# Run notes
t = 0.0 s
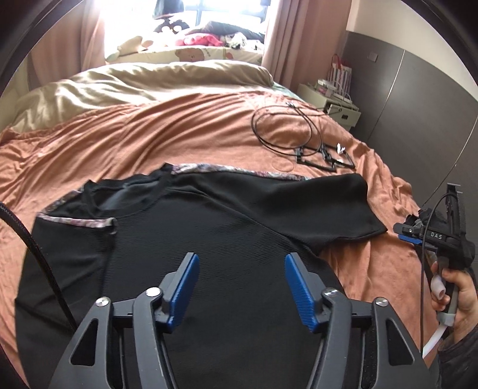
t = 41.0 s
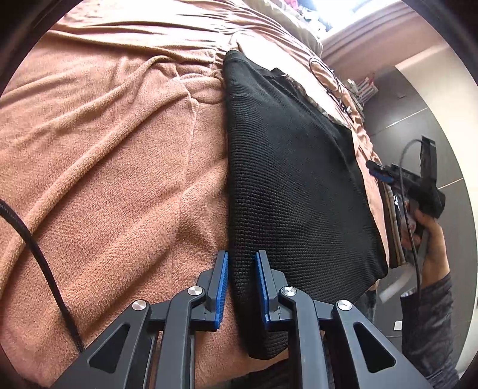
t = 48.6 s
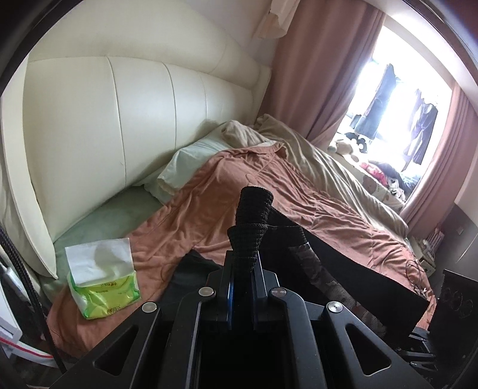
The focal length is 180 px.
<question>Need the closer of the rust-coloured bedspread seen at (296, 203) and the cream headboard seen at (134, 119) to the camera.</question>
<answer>the cream headboard</answer>
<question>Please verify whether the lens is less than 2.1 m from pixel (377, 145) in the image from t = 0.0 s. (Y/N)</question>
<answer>Y</answer>
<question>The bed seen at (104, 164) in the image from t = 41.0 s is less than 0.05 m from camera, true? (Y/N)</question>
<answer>N</answer>
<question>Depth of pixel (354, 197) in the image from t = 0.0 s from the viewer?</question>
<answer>0.321 m</answer>
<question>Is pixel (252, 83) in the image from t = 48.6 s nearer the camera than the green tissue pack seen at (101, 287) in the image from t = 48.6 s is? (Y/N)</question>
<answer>N</answer>
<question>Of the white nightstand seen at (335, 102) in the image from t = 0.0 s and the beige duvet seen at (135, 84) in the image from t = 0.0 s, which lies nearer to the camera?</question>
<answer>the beige duvet</answer>
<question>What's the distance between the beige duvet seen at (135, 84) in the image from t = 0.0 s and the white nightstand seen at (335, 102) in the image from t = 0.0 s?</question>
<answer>1.166 m</answer>
